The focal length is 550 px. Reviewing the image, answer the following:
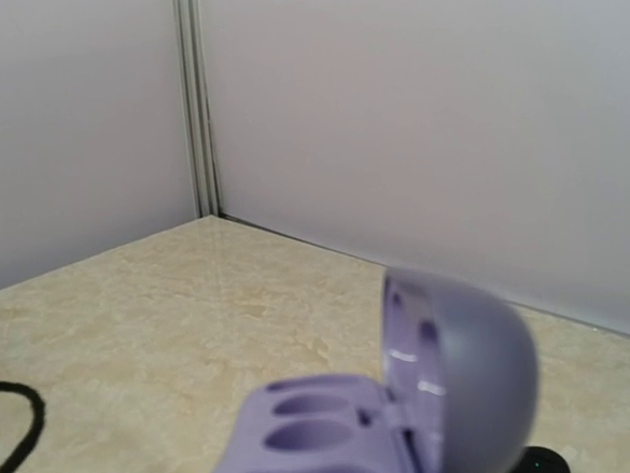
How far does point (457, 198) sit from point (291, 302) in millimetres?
243

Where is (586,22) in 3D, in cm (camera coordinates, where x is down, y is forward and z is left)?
(-21.8, 50.6, -27.7)

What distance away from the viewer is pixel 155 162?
934 mm

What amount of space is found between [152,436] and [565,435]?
34.1 centimetres

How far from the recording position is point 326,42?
740mm

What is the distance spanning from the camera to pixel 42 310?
656mm

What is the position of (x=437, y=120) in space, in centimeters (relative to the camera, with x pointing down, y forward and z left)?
(-14.3, 66.2, -15.1)

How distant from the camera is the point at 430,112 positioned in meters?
0.67

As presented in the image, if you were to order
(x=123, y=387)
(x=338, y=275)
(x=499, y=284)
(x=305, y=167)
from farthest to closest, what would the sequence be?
(x=305, y=167) > (x=338, y=275) > (x=499, y=284) > (x=123, y=387)

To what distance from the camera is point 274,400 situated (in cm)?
9.3

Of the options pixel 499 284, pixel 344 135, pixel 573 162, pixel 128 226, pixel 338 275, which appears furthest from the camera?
pixel 128 226

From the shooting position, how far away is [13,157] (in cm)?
74.3

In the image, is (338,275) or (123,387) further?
(338,275)

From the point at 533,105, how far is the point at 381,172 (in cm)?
23.5

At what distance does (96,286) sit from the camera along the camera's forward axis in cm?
72.0

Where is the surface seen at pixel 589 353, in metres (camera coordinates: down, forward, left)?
(0.117, 0.510, -0.275)

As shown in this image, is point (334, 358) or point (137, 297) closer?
point (334, 358)

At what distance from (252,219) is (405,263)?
323mm

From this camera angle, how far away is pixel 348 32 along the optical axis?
71.1 cm

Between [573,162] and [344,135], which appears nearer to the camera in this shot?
[573,162]

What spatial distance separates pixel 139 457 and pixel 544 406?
34.2cm

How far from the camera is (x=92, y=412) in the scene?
1.528ft

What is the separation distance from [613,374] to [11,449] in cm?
54.9
